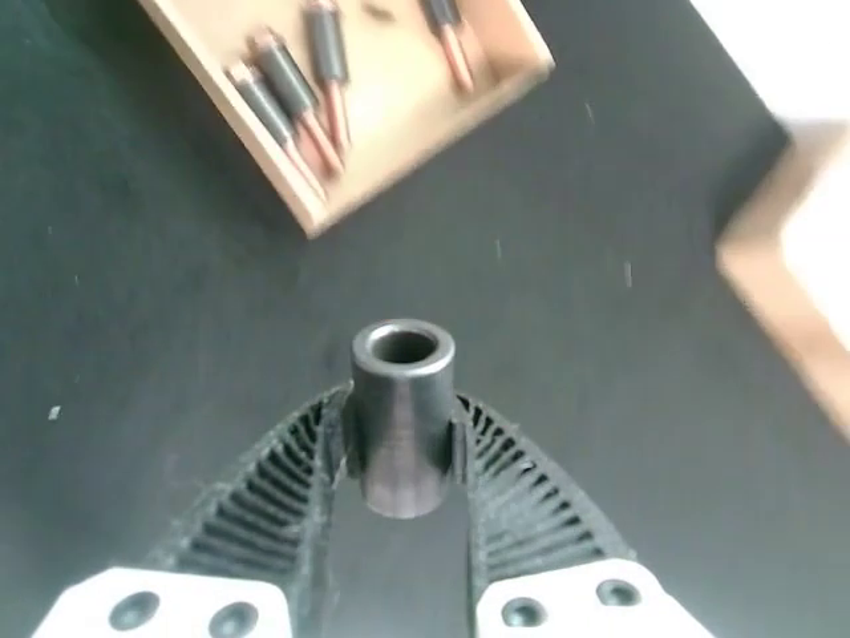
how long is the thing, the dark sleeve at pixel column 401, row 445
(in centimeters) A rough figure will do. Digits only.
4
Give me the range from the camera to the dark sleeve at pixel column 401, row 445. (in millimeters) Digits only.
118
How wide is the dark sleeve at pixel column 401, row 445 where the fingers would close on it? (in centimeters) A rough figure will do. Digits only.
2
